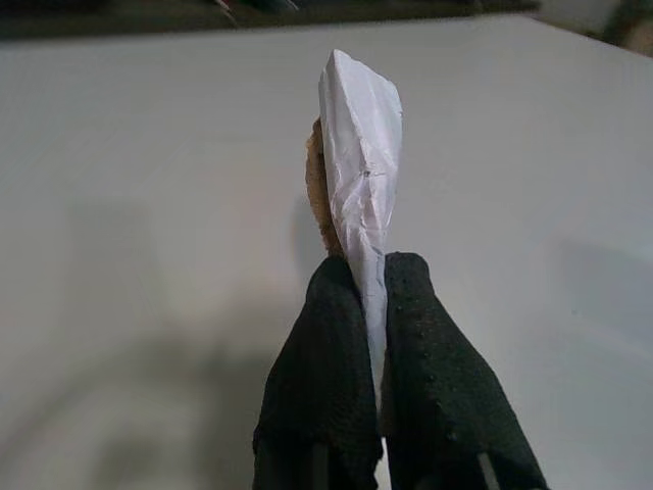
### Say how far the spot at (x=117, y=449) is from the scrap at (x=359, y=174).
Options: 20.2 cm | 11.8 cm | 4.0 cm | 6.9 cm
11.8 cm

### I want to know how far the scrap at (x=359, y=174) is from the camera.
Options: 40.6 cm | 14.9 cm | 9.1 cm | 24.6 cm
9.1 cm

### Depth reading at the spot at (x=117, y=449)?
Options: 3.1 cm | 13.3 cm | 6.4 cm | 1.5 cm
13.3 cm

